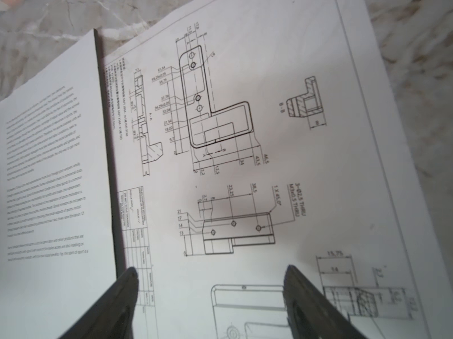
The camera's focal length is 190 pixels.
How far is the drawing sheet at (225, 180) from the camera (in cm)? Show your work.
Physical size ≈ 18.5 cm
Edges: (119, 192), (411, 160)
Size in pixels = sqrt((411 - 119)^2 + (192 - 160)^2) = 294 px
Depth = focal length * physical size / size in pixels = 190 * 18.5 / 294 = 12.0 cm
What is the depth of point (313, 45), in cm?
10.7
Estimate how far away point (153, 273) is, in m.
0.141
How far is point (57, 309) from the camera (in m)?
0.181
